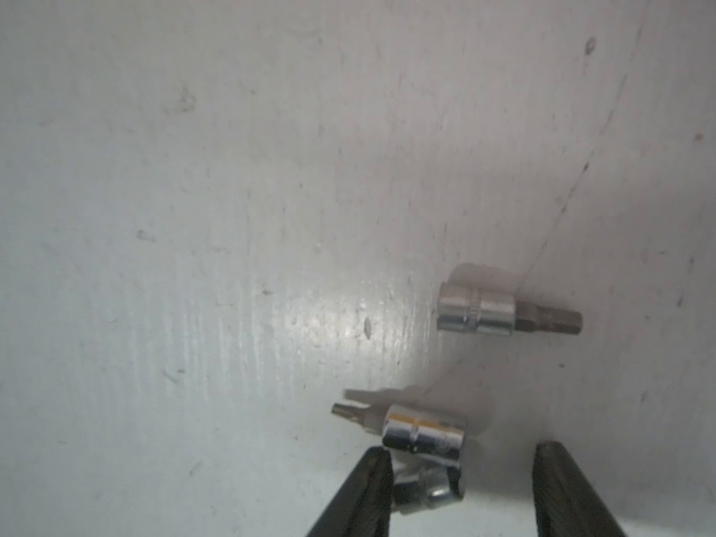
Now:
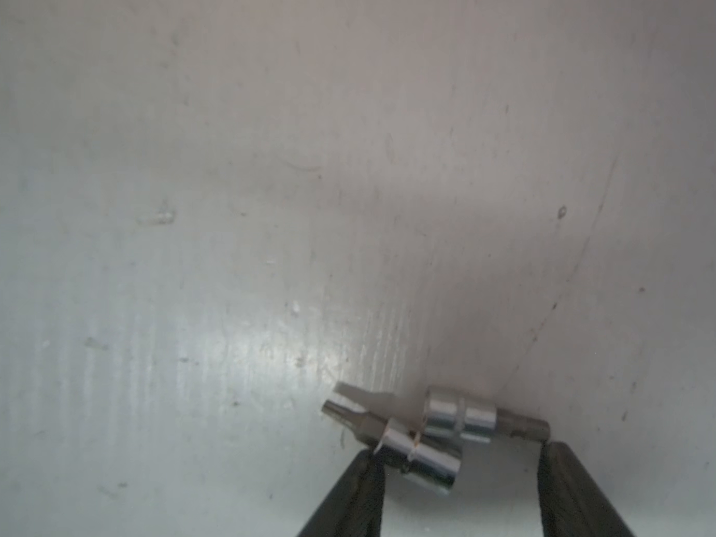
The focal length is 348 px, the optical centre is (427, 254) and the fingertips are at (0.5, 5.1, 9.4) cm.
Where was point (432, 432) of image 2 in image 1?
[444, 332]
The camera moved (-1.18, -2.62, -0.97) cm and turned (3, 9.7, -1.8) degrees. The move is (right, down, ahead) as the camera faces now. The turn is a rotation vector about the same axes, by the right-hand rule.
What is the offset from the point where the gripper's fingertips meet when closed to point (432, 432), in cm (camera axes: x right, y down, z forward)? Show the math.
Same point in image 1: (444, 332)
Lens distortion: small, but non-square pixels can throw off triangulation
Depth by eye ≈ 9.3 cm
Right of the camera ≈ 0.1 cm
Down from the camera ≈ 4.4 cm
From the fingertips = (right, down, depth) − fingertips = (0.1, 4.4, 9.3) − (0.5, 5.1, 9.4) = (-0.4, -0.7, -0.1) cm
Between the fingers? yes
